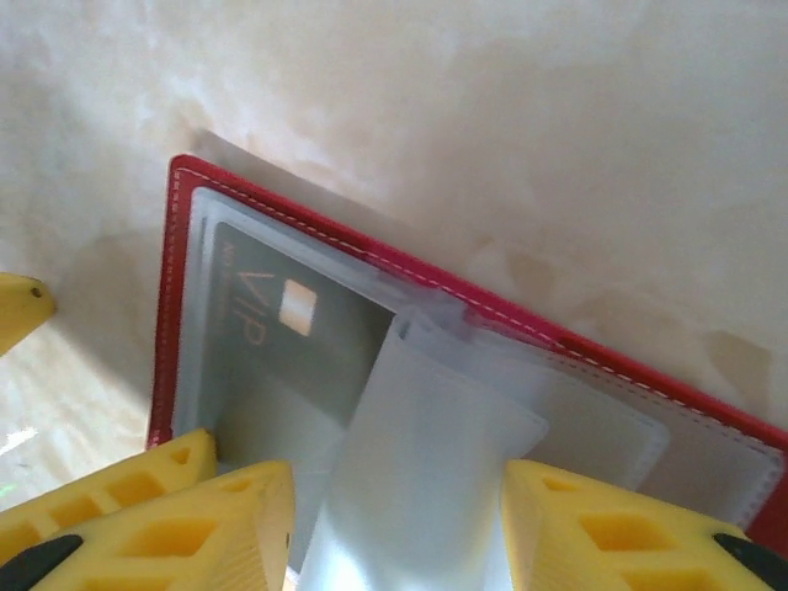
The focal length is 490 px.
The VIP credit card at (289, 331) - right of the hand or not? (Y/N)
N.

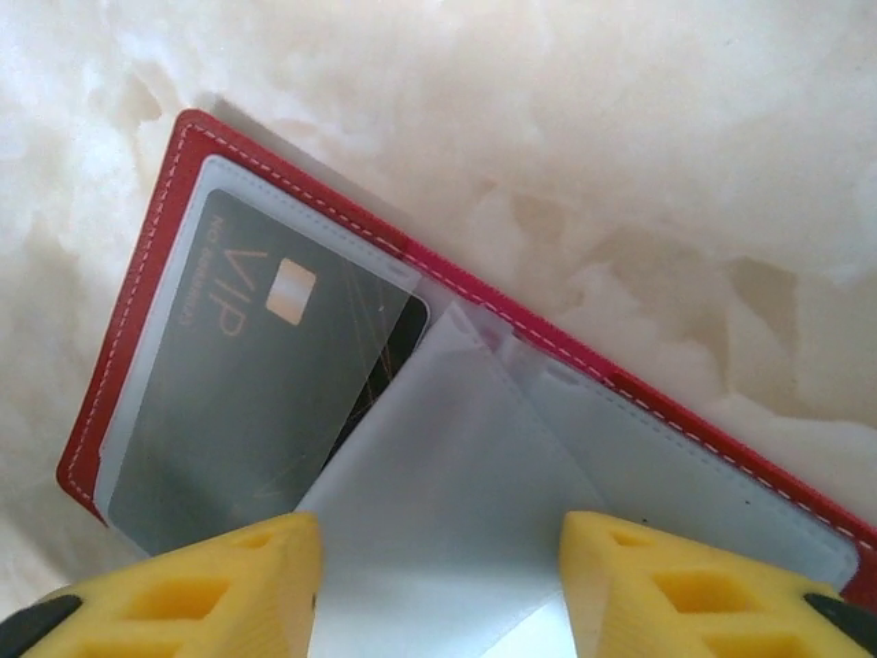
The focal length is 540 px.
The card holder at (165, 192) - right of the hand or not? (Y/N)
N.

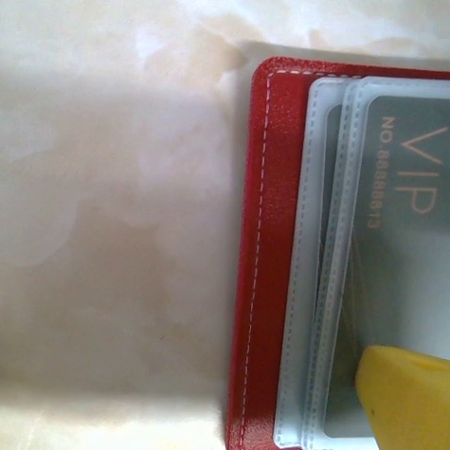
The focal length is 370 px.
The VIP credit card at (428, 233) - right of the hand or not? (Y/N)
Y.

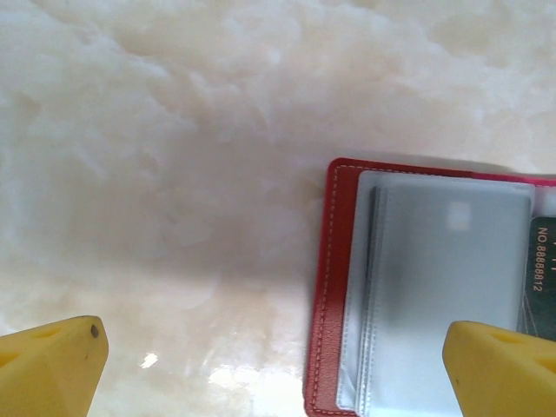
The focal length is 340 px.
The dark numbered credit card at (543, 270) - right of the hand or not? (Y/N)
Y.

